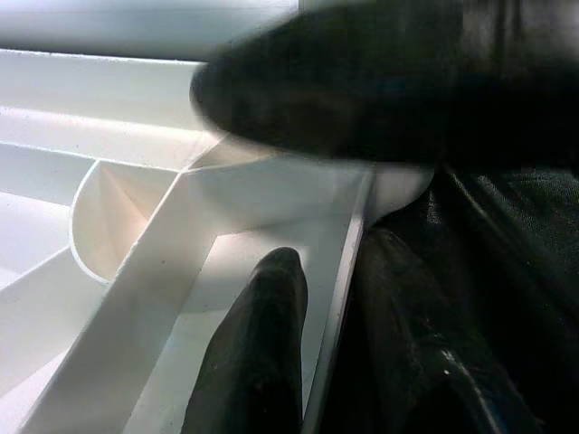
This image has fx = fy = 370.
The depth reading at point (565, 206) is 119 mm.
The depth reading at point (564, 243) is 112 mm.
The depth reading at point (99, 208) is 123 mm.
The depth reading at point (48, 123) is 197 mm.
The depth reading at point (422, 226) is 119 mm.
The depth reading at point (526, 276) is 106 mm.
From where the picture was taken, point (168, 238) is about 115 mm away.
